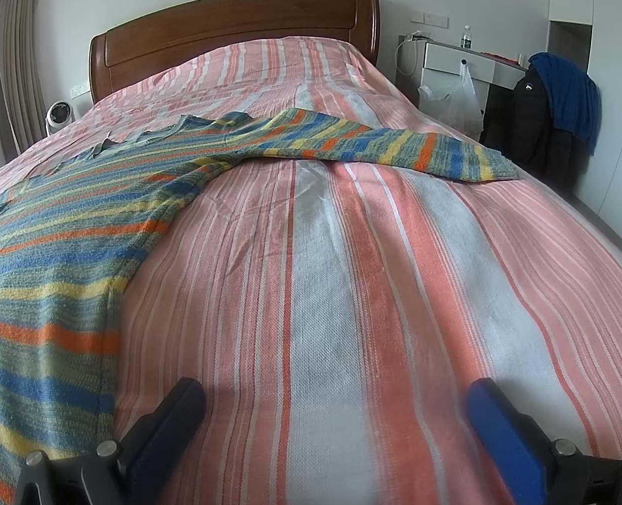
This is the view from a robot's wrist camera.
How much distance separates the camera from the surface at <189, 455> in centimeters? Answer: In camera coordinates, the surface at <189, 455> has a depth of 7.4 cm.
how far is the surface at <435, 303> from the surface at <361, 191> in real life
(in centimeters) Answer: A string stretched from the surface at <361, 191> to the surface at <435, 303> would measure 10.1 cm.
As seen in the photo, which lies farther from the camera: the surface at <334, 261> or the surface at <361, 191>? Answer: Of the surface at <334, 261> and the surface at <361, 191>, the more remote from the camera is the surface at <361, 191>.
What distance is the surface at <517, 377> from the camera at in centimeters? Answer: The surface at <517, 377> sits 8.5 cm from the camera.
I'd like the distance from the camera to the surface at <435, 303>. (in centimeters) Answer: Seen from the camera, the surface at <435, 303> lies at a depth of 11.7 cm.
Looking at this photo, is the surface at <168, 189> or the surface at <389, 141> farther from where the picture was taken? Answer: Of the surface at <168, 189> and the surface at <389, 141>, the one with the larger depth is the surface at <389, 141>.
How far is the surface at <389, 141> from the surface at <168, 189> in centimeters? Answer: Going straight from the surface at <389, 141> to the surface at <168, 189> covers 19.7 cm.
